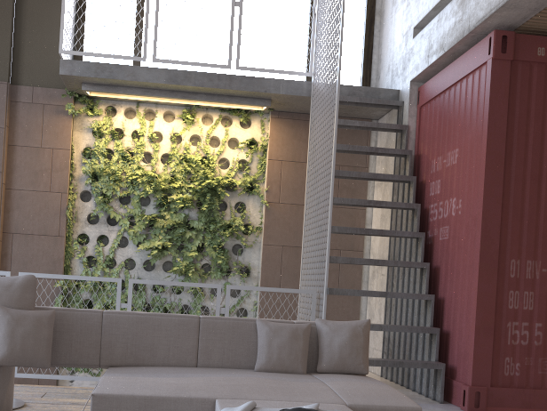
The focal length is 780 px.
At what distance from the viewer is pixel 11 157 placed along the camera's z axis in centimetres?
895

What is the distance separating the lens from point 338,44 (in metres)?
7.28

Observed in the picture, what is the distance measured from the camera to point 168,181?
9.24m

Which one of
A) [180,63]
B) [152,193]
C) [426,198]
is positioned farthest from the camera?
[152,193]

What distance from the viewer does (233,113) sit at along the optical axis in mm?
9372

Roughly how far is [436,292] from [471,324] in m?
0.96

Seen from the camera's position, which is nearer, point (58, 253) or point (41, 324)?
point (41, 324)

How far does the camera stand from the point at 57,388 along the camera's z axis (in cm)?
672

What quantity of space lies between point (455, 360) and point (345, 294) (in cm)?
111

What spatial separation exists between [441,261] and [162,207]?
353 cm

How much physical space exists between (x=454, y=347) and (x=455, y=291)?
49 cm

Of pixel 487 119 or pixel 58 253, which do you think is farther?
pixel 58 253

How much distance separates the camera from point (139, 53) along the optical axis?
940 centimetres

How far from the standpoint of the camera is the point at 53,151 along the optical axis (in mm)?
9029

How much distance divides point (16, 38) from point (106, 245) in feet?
8.41

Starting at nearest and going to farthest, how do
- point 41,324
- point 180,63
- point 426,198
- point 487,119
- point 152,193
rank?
point 41,324 < point 487,119 < point 426,198 < point 180,63 < point 152,193

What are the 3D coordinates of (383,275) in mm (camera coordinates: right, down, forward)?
(1232, 786, 8754)

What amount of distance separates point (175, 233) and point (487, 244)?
13.3ft

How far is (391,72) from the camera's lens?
918cm

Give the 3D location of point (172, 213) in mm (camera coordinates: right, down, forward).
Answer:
(-1187, 92, 9181)

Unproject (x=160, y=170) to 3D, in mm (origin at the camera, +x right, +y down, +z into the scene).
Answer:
(-1346, -410, 9308)

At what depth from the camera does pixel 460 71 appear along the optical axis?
721 centimetres

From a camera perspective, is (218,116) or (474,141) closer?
(474,141)
